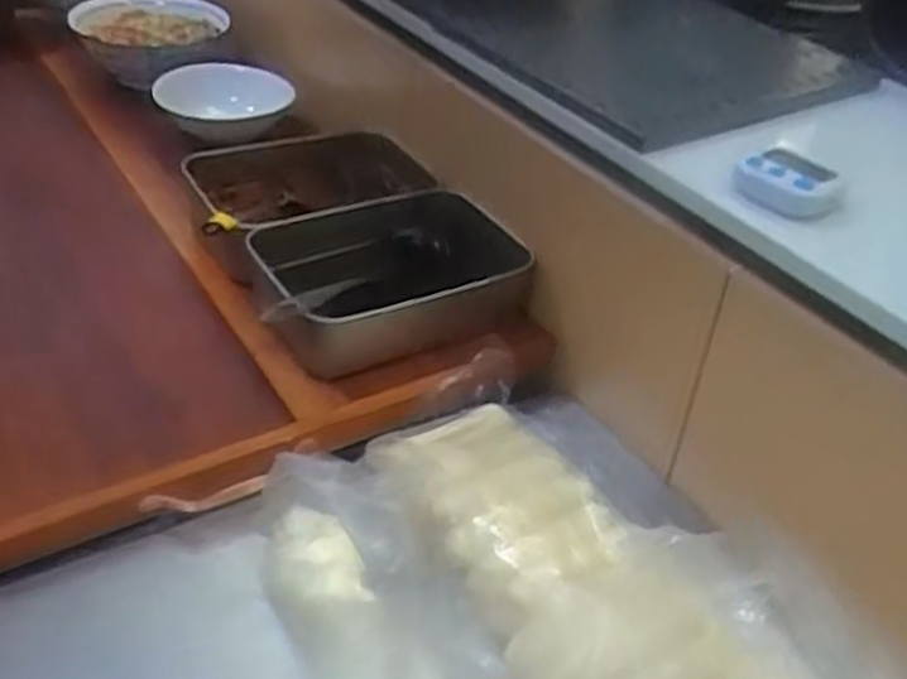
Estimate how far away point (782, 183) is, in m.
0.610
